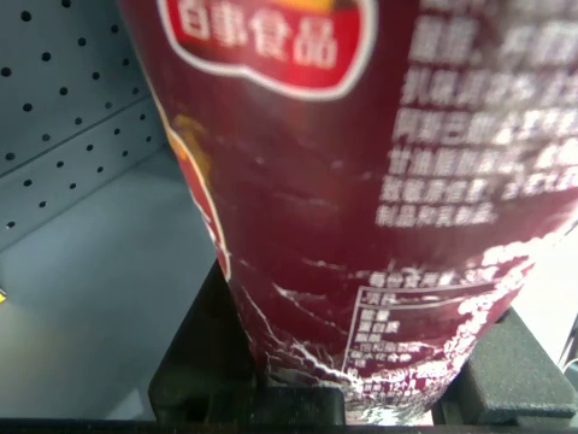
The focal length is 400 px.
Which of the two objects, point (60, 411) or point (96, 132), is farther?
point (96, 132)

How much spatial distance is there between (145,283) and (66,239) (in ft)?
0.247

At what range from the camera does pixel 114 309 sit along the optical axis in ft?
0.810

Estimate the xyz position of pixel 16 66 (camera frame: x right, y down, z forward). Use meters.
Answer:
(-0.162, -0.089, 0.241)

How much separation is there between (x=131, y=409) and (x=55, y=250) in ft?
0.425

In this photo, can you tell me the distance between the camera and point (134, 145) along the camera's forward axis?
0.342 meters

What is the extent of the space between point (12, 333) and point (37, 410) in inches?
2.04

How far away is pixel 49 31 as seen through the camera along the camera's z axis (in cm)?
24.5

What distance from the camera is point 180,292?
0.260 meters

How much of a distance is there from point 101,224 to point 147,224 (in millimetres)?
34

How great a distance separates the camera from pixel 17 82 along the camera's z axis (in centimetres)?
24.6

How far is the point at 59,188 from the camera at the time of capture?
11.90 inches

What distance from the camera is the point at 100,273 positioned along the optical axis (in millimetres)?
263

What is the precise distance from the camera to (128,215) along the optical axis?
0.983 ft

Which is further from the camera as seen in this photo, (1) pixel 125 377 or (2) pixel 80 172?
(2) pixel 80 172

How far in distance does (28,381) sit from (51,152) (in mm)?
153

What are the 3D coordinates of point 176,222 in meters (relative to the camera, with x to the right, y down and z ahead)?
(-0.082, 0.004, 0.293)

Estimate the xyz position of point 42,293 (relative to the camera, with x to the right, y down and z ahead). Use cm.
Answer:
(-15.6, 4.9, 25.4)

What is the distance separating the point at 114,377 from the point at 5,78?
186 millimetres

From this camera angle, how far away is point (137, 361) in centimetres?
22.9

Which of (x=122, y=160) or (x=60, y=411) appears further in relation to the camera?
(x=122, y=160)
